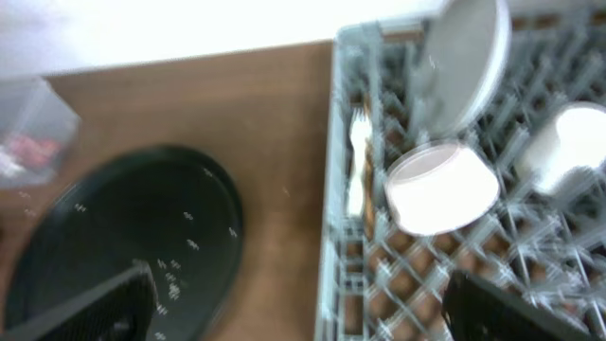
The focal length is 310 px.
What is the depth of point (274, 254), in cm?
41.6
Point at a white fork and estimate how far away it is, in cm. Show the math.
Position in the image: (361, 128)
Opposite edges: (357, 216), (361, 108)
Size in the image = √((361 − 357)² + (216 − 108)²) = 108 px
Physical size ≈ 15.5 cm
Depth = focal length × physical size / size in the image = 310 × 15.5 / 108 = 44.5 cm
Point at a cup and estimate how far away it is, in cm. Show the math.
Position in the image: (442, 183)
Opposite edges: (390, 206), (488, 167)
Size in the image = √((488 − 390)² + (206 − 167)²) = 105 px
Physical size ≈ 10.5 cm
Depth = focal length × physical size / size in the image = 310 × 10.5 / 105 = 31.0 cm
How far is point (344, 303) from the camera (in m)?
0.358
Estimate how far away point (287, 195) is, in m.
0.462
